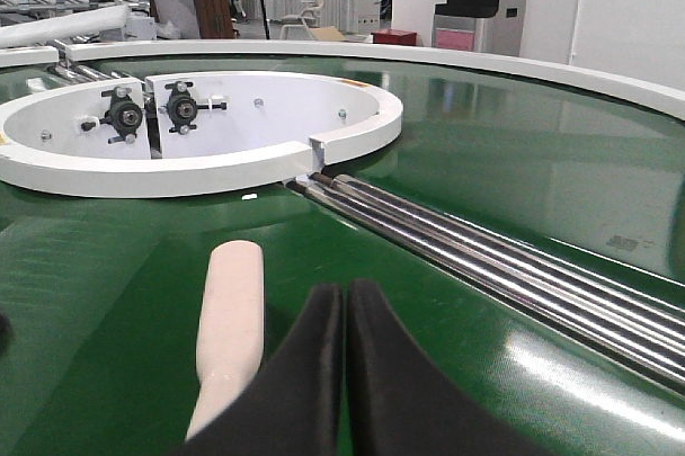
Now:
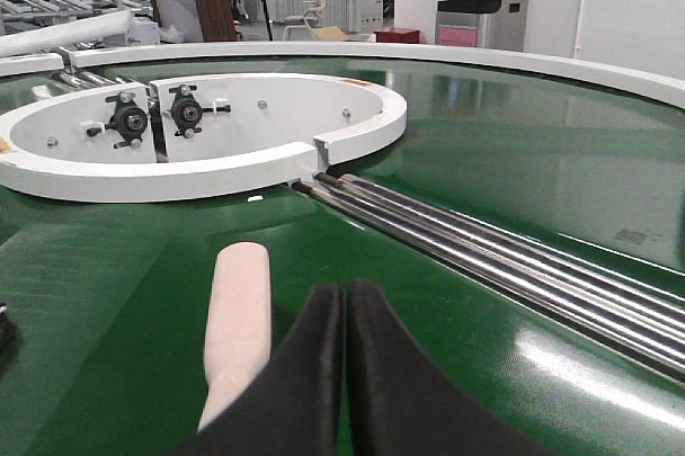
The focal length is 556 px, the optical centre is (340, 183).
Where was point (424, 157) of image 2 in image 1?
[419, 159]
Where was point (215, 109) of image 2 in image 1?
[211, 107]
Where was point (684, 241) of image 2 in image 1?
[675, 249]
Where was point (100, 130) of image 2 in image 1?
[95, 124]
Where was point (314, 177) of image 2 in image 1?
[309, 177]
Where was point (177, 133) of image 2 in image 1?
[172, 129]
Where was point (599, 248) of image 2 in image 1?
[592, 254]
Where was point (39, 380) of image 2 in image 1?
[29, 374]
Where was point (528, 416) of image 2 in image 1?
[518, 419]
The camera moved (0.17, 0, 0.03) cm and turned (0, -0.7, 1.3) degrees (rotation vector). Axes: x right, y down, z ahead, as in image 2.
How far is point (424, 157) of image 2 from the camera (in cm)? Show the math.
Same point in image 1: (419, 159)
Lens distortion: small
Without the rotation = (419, 159) rotated by (0, 0.7, -1.3) degrees = (425, 157)
Disparity in x = 425 - 424 = 1 px, too small to triangulate
Estimated depth: about 77.9 cm
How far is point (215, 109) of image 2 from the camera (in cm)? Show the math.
Same point in image 1: (211, 107)
Lens distortion: small
Without the rotation = (211, 107) rotated by (0, 0.7, -1.3) degrees = (216, 110)
Disparity in x = 216 - 215 = 1 px, too small to triangulate
Estimated depth: about 114.5 cm
